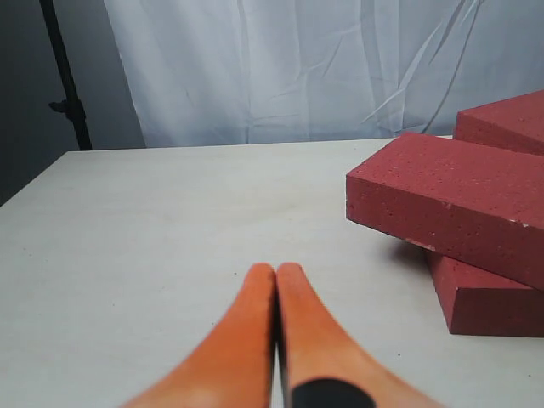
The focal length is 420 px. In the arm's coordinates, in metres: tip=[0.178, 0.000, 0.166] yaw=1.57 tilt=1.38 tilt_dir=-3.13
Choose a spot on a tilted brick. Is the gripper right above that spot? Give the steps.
Tilted brick: pixel (459, 199)
Spot straight below the gripper: below the image
Gap right in the image ≈ 0.134 m
Gap up in the image ≈ 0.174 m
Image right, in the arm's axes = (cos(yaw), sin(yaw)) = (cos(1.57), sin(1.57)) = (0.001, 1.000)
Image up, in the arm's axes = (-sin(yaw), cos(yaw)) = (-1.000, 0.001)
Move = gap right × image right + gap up × image up = 0.134 × (0.001, 1.000) + 0.174 × (-1.000, 0.001) = (-0.174, 0.134) m
Target = tip + move = (0.178, 0.000) + (-0.174, 0.134) = (0.004, 0.134) m
Length of the move = √((-0.174)² + 0.134²) = 0.220 m
Lined up (within 0.02 m)? 0.220 ≥ 0.02, so no
